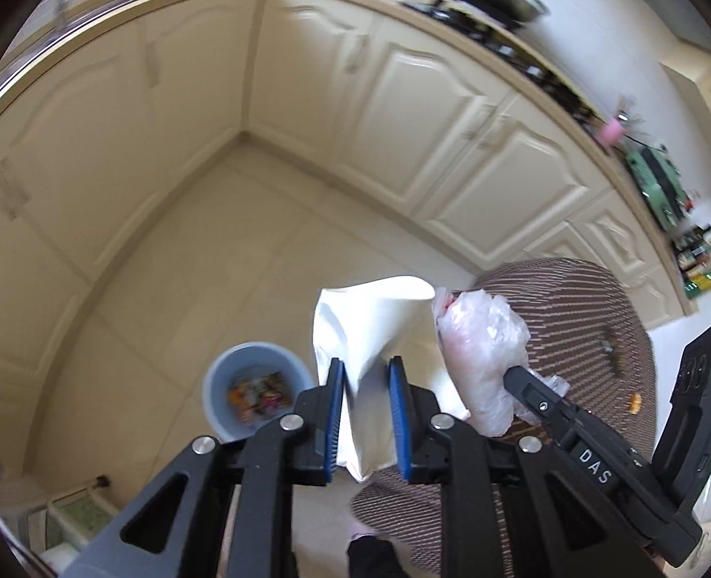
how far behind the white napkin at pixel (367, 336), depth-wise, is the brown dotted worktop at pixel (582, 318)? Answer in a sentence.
In this image, the brown dotted worktop at pixel (582, 318) is behind the white napkin at pixel (367, 336) by roughly 195 millimetres.
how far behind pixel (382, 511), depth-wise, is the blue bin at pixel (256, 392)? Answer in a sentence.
In this image, the blue bin at pixel (256, 392) is behind pixel (382, 511) by roughly 313 millimetres.
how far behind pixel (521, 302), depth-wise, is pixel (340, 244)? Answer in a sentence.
In this image, pixel (340, 244) is behind pixel (521, 302) by roughly 734 millimetres.
